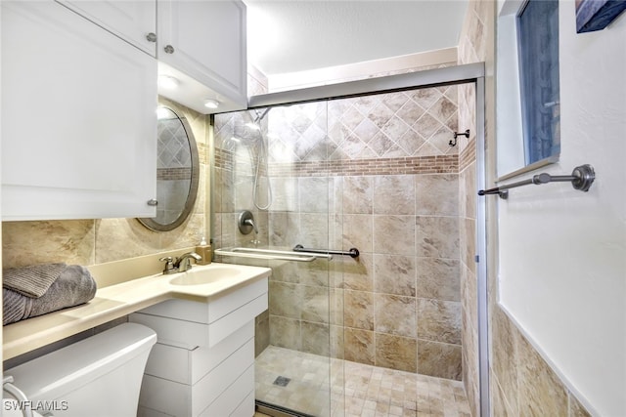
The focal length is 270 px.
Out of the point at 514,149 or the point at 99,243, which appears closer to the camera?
the point at 514,149

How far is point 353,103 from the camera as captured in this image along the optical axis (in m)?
2.27

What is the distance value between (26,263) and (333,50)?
2.18 metres

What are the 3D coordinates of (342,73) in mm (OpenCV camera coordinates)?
(262, -1186, 2389)

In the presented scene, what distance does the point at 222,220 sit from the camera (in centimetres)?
184

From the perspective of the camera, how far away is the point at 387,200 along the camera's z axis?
85.2 inches

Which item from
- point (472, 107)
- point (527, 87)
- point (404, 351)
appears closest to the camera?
point (527, 87)

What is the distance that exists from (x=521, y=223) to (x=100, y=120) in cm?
148

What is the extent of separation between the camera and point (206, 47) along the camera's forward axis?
4.62 ft

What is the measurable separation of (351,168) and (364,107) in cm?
51

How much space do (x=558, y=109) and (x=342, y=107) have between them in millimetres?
1696

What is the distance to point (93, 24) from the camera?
945 mm

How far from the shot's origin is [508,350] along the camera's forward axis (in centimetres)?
103

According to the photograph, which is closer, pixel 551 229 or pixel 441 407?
pixel 551 229

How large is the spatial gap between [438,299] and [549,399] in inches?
55.6

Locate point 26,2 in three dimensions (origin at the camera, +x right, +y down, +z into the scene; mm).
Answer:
(-828, -597, 787)

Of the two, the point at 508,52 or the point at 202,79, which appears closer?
the point at 508,52

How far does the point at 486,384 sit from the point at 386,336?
913mm

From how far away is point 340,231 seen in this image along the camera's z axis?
7.45ft

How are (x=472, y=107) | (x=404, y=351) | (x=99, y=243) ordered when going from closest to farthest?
(x=99, y=243) < (x=472, y=107) < (x=404, y=351)

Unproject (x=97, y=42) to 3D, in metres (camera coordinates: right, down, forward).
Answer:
(-0.76, -0.59, 0.96)

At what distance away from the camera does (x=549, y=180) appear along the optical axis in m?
0.57

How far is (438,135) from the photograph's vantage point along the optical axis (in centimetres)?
205
